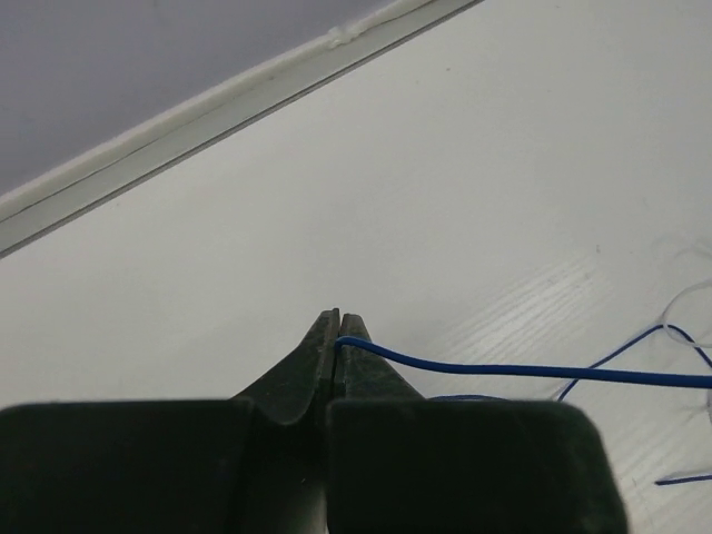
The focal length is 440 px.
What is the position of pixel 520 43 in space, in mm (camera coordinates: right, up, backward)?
(113, 162, -304)

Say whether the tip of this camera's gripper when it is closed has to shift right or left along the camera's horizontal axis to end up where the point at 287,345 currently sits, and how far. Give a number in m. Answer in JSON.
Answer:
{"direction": "left", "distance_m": 0.035}

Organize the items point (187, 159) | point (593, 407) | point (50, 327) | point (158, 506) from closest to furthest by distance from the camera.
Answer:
point (158, 506), point (593, 407), point (50, 327), point (187, 159)

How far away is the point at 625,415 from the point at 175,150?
1.034 feet

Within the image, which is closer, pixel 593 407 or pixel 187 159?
pixel 593 407

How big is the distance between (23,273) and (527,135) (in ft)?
1.083

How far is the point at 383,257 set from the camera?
260 millimetres

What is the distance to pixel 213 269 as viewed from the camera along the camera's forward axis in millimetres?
262

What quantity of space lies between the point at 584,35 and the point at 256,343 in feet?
1.003

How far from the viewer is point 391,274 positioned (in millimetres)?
256

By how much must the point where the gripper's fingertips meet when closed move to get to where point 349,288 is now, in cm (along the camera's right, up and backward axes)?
(0.0, 0.7, -10.5)

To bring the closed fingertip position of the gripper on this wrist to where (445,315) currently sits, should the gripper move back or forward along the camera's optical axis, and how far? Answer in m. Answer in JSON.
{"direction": "forward", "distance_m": 0.098}

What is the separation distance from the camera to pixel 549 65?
0.297 meters

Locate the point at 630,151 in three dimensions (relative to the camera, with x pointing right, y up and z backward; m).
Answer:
(0.172, 0.077, -0.274)

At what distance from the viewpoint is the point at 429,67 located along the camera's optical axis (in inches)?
11.86

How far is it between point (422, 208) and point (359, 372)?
191 millimetres

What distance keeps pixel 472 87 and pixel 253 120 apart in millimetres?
151

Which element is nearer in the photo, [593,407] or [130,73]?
[593,407]

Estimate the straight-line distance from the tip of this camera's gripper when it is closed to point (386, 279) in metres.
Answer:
0.109

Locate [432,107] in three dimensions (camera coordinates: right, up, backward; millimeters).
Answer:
(49, 111, -291)

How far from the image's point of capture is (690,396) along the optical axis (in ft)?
0.748

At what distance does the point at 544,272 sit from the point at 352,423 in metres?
0.246

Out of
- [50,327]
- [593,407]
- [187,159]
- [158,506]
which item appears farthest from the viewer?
[187,159]

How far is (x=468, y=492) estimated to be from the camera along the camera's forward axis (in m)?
0.029

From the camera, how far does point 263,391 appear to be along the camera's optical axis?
81mm

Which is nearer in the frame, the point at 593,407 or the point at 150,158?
the point at 593,407

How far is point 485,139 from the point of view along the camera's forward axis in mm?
281
